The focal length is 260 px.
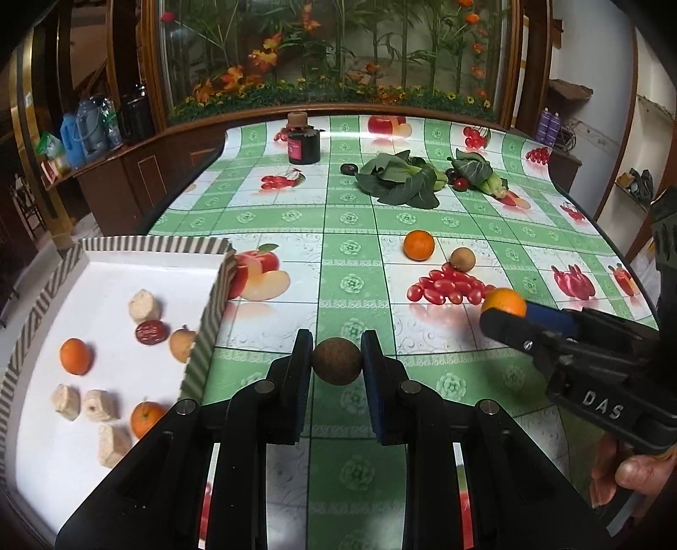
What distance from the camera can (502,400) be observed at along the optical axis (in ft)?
0.48

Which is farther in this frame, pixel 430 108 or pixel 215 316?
pixel 430 108

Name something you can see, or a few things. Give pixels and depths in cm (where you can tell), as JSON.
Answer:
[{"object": "white tray", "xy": [105, 292]}, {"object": "brown round fruit", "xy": [336, 363], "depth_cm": 10.7}, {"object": "tan fruit", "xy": [463, 259], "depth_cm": 22.2}]

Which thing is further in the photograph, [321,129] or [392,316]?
[321,129]

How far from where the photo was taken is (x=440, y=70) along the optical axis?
92.3cm

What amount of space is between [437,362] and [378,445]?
75mm

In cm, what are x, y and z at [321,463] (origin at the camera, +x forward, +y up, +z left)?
(12.5, -11.0, 0.8)

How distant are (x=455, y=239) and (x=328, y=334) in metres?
0.18

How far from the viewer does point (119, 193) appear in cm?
96.3

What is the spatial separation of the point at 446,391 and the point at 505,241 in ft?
0.71

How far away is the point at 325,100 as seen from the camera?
1.01 meters

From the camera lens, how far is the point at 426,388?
0.08 m

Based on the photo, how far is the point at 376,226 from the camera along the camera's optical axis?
28.6 cm

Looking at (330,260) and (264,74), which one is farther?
(264,74)

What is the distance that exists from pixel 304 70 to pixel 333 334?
1232 mm

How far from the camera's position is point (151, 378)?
5.84 inches

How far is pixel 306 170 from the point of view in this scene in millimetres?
398

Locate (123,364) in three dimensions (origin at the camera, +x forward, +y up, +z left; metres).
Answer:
(0.151, -0.071, 0.172)
